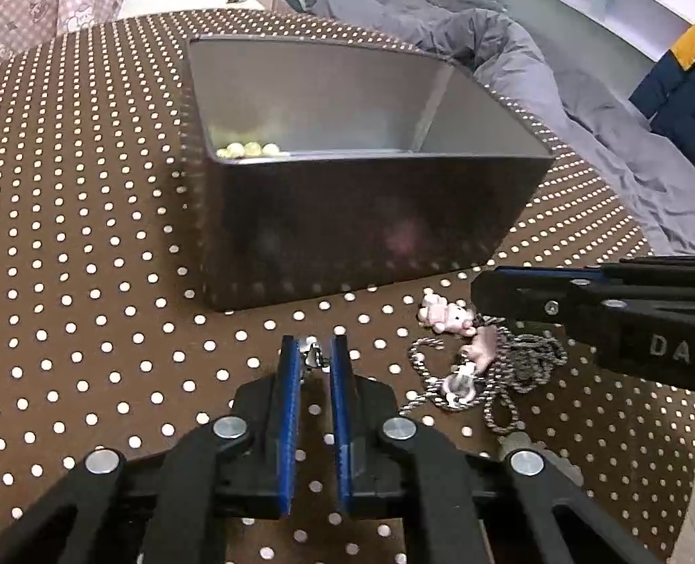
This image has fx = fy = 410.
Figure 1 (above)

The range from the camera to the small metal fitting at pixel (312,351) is 14.1 centimeters.
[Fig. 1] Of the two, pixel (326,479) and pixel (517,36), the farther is pixel (517,36).
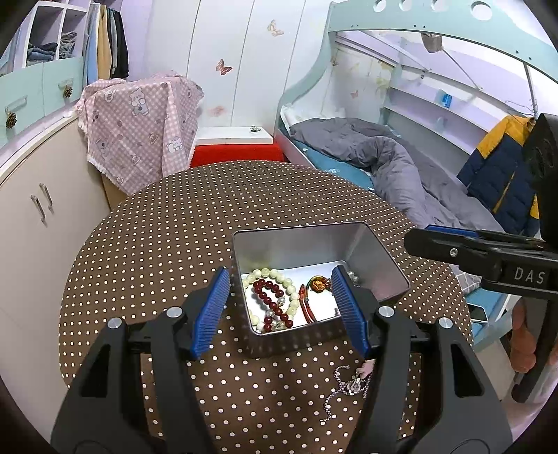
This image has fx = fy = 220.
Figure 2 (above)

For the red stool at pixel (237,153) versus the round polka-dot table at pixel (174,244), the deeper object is the red stool.
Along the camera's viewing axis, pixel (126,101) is 65.9 centimeters out.
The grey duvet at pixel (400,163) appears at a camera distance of 91.2 centimeters.
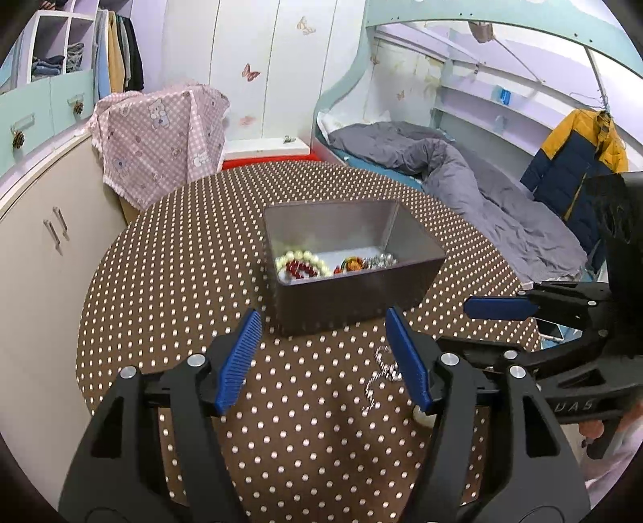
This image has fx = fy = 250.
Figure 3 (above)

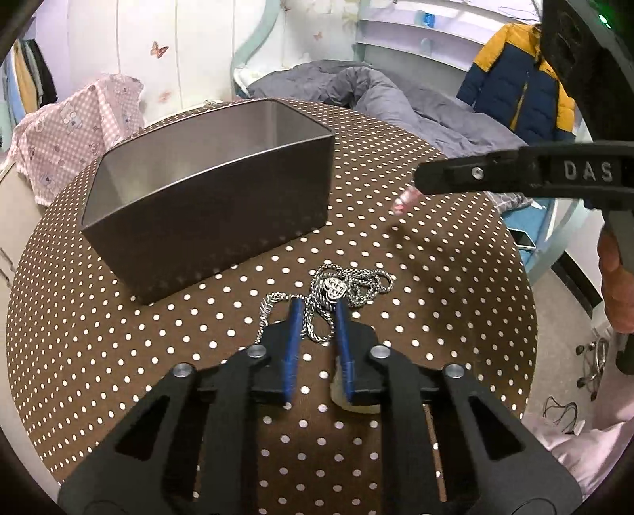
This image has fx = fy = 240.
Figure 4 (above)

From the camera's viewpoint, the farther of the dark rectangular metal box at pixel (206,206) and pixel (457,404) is the dark rectangular metal box at pixel (206,206).
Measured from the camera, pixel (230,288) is 13.5 centimeters away.
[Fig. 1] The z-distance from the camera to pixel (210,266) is 13.1 centimeters.
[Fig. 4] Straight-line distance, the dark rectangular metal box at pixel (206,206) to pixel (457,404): 12.5 centimeters.
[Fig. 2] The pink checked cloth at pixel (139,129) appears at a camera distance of 75.6 centimeters.
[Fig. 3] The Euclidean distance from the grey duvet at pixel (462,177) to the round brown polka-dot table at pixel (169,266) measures 103.5 centimeters.
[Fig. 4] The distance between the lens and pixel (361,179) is 21.5 centimeters.
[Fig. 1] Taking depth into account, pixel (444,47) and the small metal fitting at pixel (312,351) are 126.2 centimeters apart.
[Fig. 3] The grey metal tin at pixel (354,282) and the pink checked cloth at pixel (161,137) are 101.8 centimeters apart.
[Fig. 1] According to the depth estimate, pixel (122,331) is 13.1 centimeters from the camera.
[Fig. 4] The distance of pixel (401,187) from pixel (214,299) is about 18.0 centimeters.
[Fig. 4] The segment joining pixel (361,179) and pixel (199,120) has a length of 14.7 centimeters.
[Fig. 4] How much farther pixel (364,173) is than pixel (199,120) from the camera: 7.3 centimeters.
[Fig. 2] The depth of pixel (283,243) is 20.7 centimeters.
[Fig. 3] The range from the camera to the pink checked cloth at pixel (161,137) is 77.0 centimeters.
